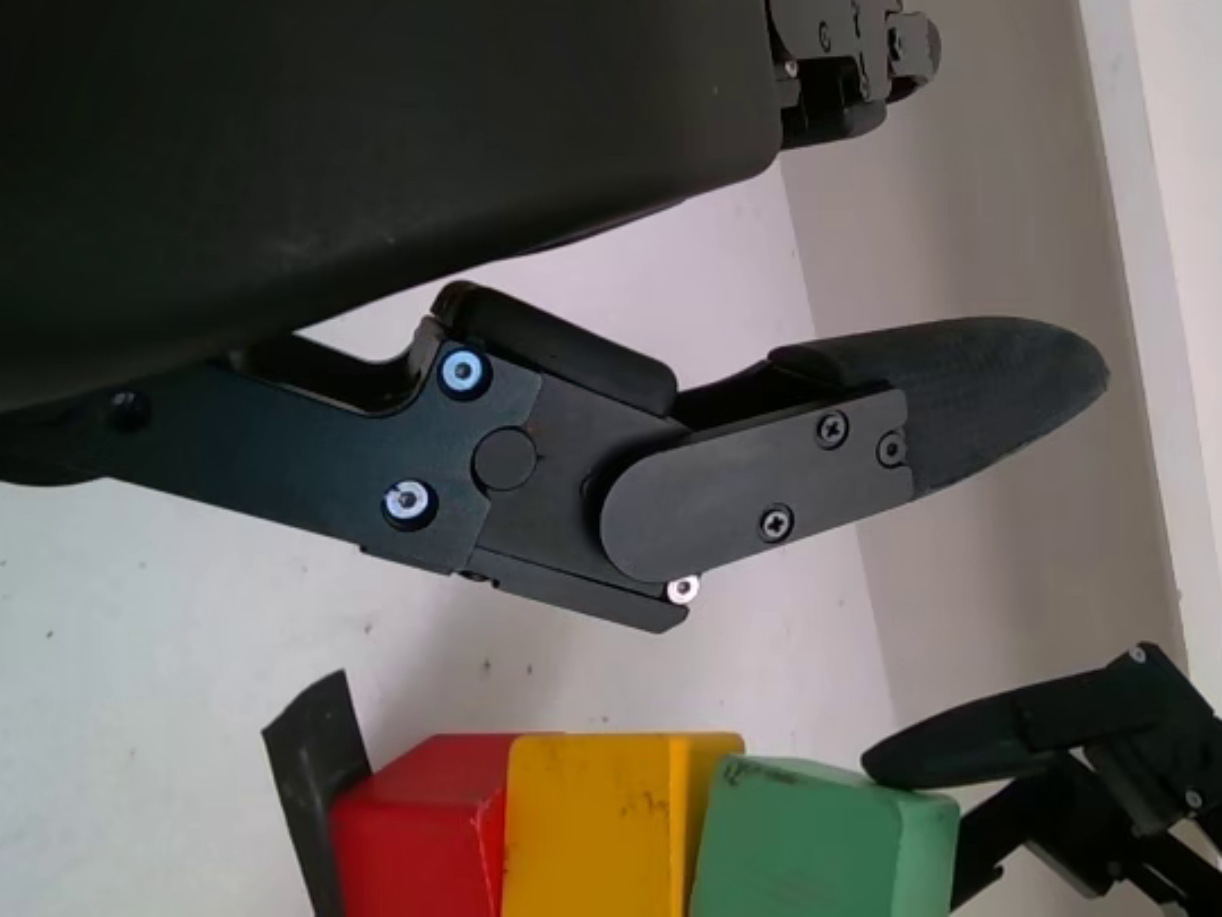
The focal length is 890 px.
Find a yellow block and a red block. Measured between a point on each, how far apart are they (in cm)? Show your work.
Yellow block: at (605, 809), depth: about 22.3 cm
Red block: at (419, 827), depth: about 22.4 cm
Difference in the image plane: about 4.8 cm
Depth difference = 22.4 - 22.3 = 0.1 cm
Straight-line distance = sqrt(difference in the image plane^2 + depth difference^2) = sqrt(4.8^2 + 0.1^2) = 4.8 cm
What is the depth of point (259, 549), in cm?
22.8
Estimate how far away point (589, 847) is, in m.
0.222
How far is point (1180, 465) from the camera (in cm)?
61.9
